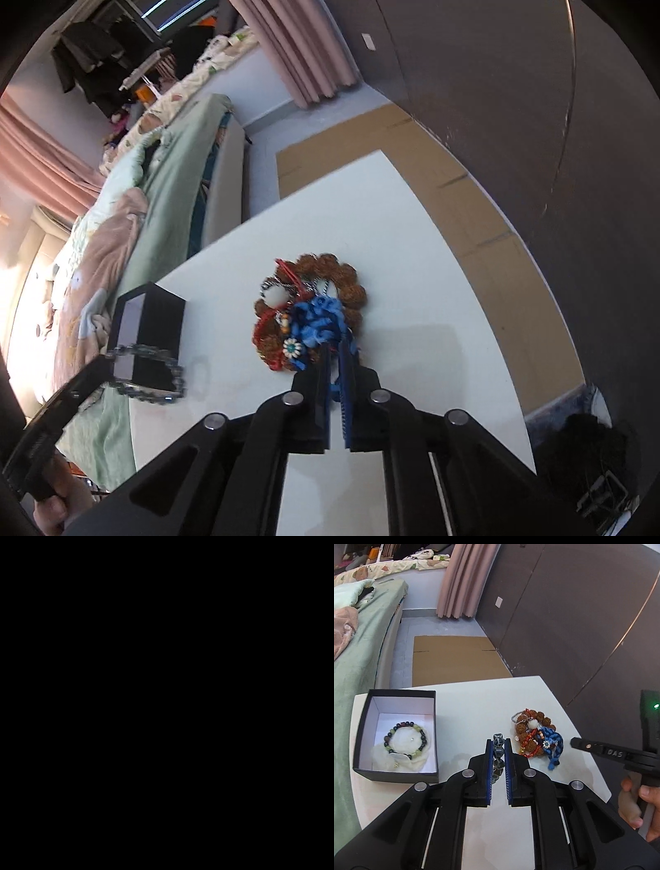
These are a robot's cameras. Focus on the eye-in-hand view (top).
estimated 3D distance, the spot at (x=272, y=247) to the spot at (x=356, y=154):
876 mm
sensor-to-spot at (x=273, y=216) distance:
276 mm
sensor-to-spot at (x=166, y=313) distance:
250 mm
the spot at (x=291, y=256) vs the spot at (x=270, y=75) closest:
the spot at (x=291, y=256)
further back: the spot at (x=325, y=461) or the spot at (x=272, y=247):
the spot at (x=272, y=247)
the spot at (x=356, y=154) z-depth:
957 mm
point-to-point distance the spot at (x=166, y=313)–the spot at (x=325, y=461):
231 mm
